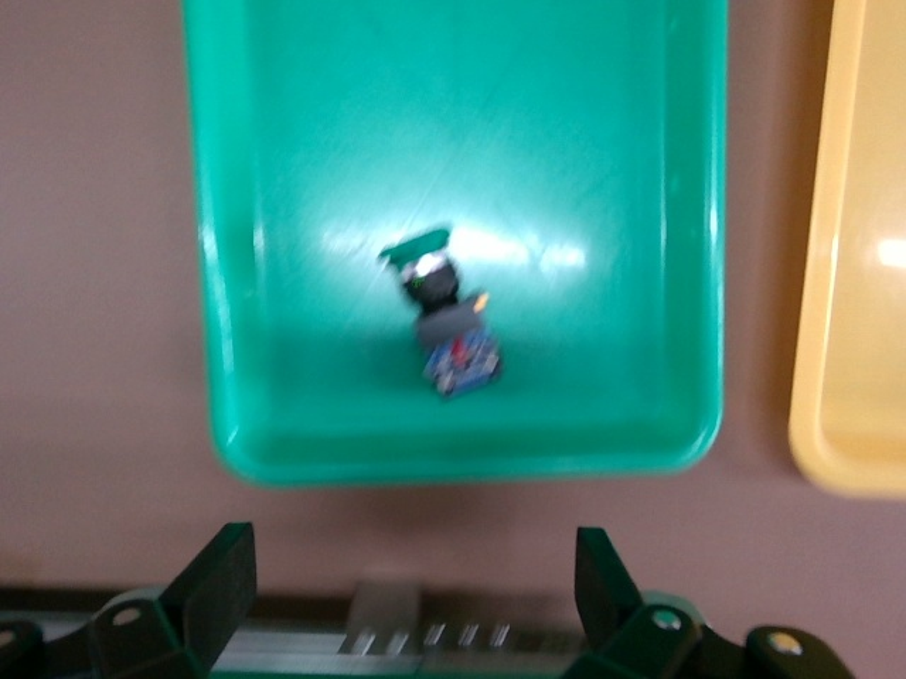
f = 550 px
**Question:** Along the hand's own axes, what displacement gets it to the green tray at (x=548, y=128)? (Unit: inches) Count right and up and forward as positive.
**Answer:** 2.3, 6.1, 5.3

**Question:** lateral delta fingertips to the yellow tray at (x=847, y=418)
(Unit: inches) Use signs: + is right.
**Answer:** 8.8

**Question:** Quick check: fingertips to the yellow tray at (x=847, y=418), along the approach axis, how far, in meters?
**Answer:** 0.129

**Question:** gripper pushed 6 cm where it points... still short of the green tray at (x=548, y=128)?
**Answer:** yes

